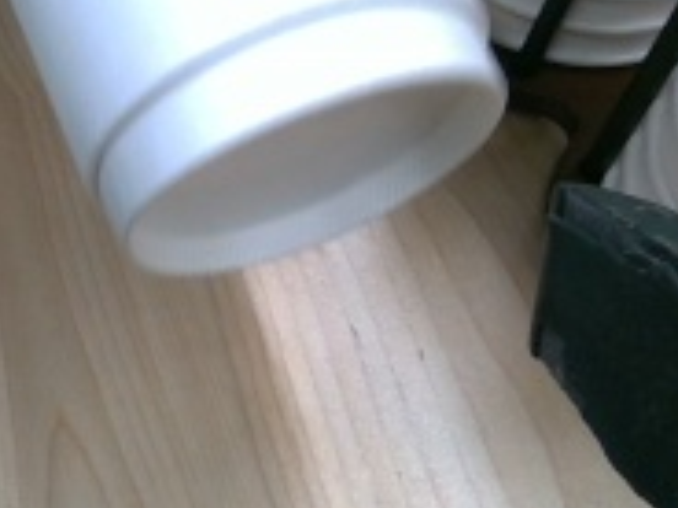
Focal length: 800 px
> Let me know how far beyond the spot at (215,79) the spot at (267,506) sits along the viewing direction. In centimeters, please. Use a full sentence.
Along the optical axis, the spot at (267,506) is offset behind the spot at (215,79) by 10.0 cm.
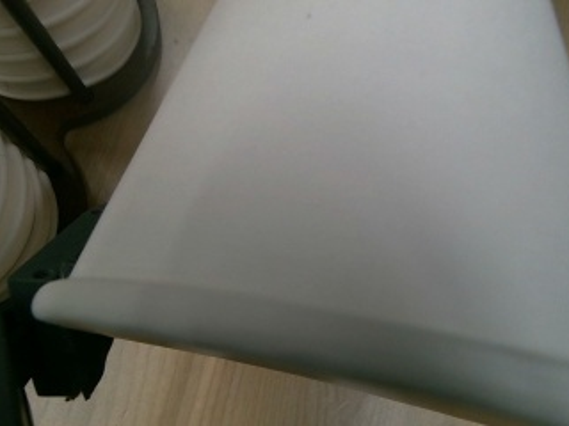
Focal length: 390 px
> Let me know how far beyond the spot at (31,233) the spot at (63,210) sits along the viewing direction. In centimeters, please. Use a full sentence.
Along the optical axis, the spot at (63,210) is offset behind the spot at (31,233) by 2.3 cm.
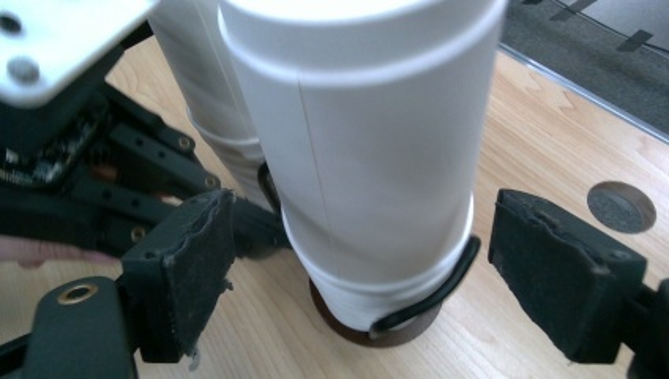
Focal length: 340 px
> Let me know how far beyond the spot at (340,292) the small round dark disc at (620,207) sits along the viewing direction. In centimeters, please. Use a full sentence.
Along the optical axis, the small round dark disc at (620,207) is offset behind the spot at (340,292) by 13.0 cm.
